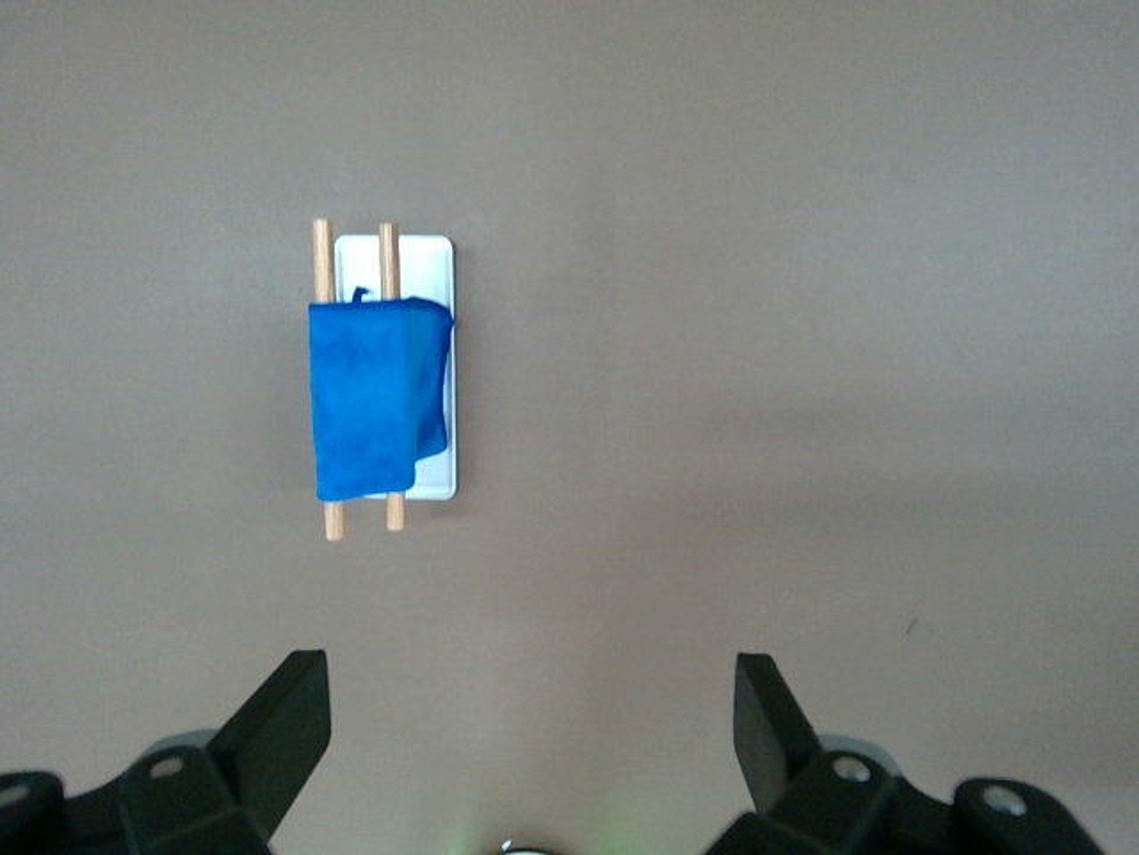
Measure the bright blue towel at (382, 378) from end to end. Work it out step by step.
True size ≈ 14.6 cm
Endpoints: (379, 301), (388, 490)
Size in pixels = √((388 - 379)² + (490 - 301)²) = 189 px
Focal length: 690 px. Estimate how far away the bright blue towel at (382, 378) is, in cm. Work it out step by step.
Distance = focal length · true size / size in pixels = 690 · 14.6 / 189 = 53.3 cm
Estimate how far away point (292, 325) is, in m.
0.637
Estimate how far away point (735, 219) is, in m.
0.617
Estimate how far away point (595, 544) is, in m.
0.663
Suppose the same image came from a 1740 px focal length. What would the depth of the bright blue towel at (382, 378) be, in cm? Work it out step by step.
Distance = focal length · true size / size in pixels = 1740 · 14.6 / 189 = 134.4 cm
